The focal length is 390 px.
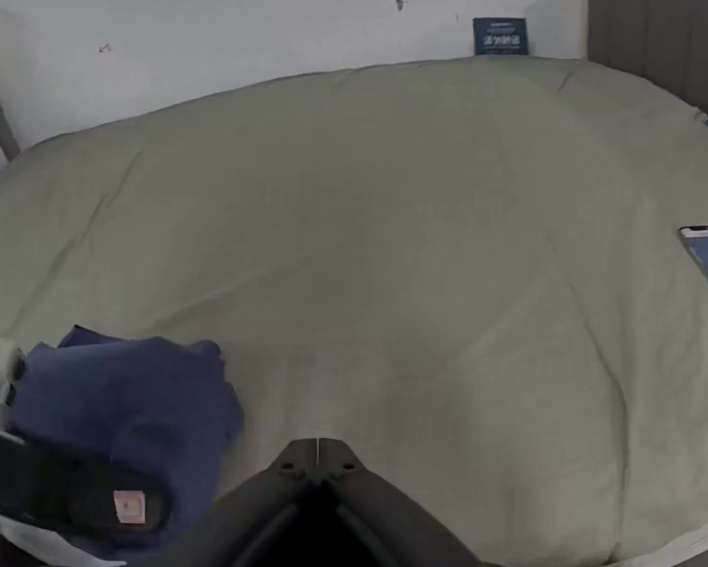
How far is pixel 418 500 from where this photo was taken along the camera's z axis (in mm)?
213

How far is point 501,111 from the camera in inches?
23.94

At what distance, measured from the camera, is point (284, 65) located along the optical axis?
1.059 metres

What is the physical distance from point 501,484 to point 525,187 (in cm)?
34.0

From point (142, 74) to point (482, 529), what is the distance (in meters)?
1.427

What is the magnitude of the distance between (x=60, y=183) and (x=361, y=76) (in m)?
0.784

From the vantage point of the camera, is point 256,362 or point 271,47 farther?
point 271,47

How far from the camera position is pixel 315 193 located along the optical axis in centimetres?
46.4

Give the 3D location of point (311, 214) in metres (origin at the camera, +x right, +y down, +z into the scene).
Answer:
(-0.048, -0.078, 0.432)

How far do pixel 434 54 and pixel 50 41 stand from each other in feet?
4.391

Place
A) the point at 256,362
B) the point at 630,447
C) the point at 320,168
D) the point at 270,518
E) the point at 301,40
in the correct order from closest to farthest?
1. the point at 270,518
2. the point at 630,447
3. the point at 256,362
4. the point at 320,168
5. the point at 301,40

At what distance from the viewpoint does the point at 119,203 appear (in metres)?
0.533

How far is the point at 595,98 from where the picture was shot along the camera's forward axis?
0.622m

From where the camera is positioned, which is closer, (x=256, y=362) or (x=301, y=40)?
(x=256, y=362)

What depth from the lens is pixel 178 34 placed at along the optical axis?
3.152 feet

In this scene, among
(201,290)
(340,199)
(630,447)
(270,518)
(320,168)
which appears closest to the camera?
(270,518)

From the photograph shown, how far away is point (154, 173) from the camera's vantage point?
600 millimetres

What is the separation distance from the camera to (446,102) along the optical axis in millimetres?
669

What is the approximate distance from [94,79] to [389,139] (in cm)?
117.3

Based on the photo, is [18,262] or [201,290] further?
[18,262]

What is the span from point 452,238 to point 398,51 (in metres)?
0.938

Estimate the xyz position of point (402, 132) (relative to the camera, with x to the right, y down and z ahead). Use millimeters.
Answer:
(79, -238, 578)

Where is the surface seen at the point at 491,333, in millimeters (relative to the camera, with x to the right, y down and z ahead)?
(108, 39, 291)
